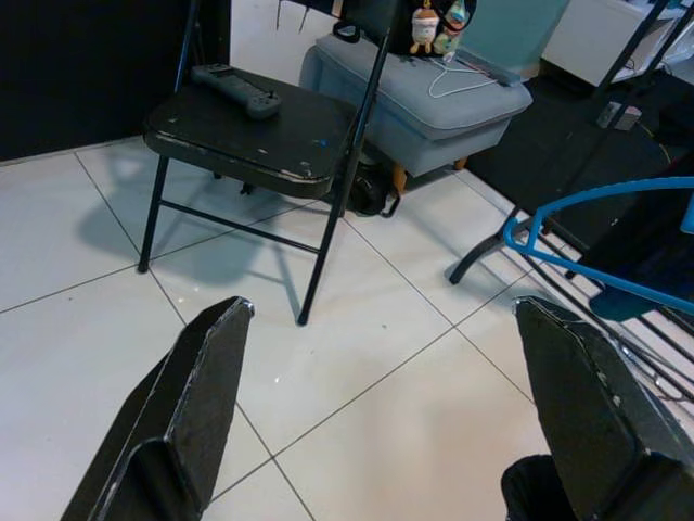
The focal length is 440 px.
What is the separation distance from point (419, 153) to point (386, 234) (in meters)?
0.253

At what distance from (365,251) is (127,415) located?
1.184 m

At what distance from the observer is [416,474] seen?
0.868m

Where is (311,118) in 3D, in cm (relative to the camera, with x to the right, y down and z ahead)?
(-8.1, -30.1, 94.2)

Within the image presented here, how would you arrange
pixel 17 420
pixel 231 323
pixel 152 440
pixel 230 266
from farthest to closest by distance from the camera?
pixel 230 266 > pixel 17 420 > pixel 231 323 > pixel 152 440

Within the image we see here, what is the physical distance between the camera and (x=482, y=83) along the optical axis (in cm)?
132.2

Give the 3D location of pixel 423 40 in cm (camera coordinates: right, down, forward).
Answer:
(20.8, -61.7, 123.8)

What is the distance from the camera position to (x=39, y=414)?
784 mm

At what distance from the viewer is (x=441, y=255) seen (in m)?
1.317

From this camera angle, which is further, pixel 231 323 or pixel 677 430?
pixel 231 323

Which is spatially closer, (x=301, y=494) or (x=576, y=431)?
(x=576, y=431)

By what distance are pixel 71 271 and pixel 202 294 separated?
0.950 ft

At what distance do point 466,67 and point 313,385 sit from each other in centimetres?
106.5

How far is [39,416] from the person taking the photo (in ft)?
2.564

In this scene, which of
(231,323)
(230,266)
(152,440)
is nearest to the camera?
(152,440)

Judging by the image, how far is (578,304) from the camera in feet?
4.149

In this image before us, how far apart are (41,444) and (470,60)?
1.484 metres

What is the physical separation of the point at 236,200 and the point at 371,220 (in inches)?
15.82

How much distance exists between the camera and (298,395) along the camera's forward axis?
3.027ft

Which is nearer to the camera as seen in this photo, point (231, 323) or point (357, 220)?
point (231, 323)

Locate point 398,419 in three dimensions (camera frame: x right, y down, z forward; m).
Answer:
(0.104, 0.340, 0.937)

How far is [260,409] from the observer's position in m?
0.885

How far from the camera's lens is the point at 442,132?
3.906ft
